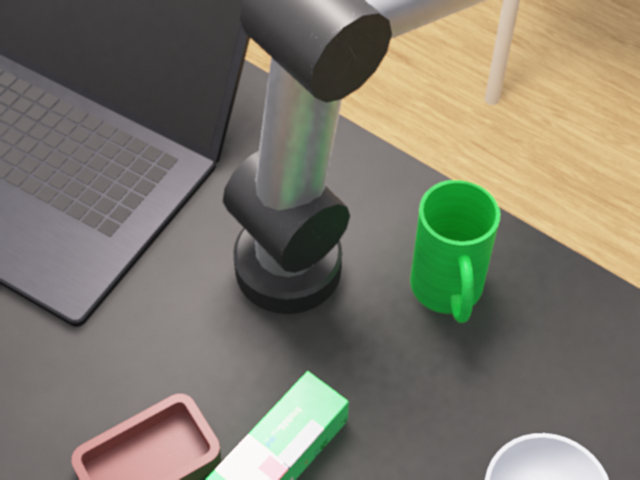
Input: Which object lies further away from the lens, the tray at pixel [152, 446] or pixel [136, 83]?
A) the tray at pixel [152, 446]
B) pixel [136, 83]
Output: B
Input: What distance separates the mug at pixel [449, 259] from the camera?
A) 943 mm
B) 1438 mm
Output: A
Input: Identify the one closer to the camera: pixel [527, 478] or pixel [527, 59].
A) pixel [527, 478]
B) pixel [527, 59]
Output: A
Input: Work out how far pixel [187, 440] is from the camera's viewpoint.
A) 940 mm
B) 1918 mm
Output: A
Input: Along the camera's optical axis, how much farther is pixel [496, 94] than pixel [468, 390]?
A) 2008 mm
B) 579 mm
C) 1079 mm
Output: C
